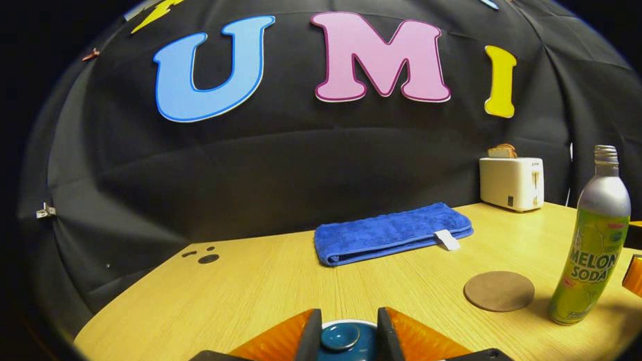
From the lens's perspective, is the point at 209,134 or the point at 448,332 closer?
the point at 448,332

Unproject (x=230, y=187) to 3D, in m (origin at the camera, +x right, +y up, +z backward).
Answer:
(-0.224, -0.013, -0.512)

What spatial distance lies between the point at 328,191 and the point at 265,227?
19.5cm

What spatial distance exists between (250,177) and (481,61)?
2.524 feet

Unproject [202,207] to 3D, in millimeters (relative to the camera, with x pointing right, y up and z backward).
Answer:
(-317, -71, -519)

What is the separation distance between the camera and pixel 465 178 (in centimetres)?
54.1

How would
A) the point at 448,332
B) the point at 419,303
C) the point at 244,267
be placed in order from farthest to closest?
the point at 244,267
the point at 419,303
the point at 448,332

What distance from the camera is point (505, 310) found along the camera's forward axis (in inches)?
4.84

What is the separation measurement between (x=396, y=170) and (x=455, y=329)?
1.447 feet

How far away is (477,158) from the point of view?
527 millimetres

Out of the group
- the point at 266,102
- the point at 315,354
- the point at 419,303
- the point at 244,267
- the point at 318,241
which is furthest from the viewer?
the point at 266,102

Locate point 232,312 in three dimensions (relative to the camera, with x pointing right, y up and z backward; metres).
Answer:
(-0.122, -0.186, -0.218)

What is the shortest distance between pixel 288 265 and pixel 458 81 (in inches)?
26.32

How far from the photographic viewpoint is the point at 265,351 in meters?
0.074

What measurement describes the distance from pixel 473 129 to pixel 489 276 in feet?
1.607

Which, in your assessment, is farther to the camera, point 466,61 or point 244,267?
point 466,61

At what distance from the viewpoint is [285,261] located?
1.263 ft

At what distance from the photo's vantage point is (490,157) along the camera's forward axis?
523 mm

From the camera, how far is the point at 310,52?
18.07 inches

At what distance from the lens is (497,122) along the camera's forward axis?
491 millimetres

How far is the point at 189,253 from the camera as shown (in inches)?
19.11

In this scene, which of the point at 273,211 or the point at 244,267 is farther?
the point at 273,211

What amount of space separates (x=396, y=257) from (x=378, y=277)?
7.0 cm
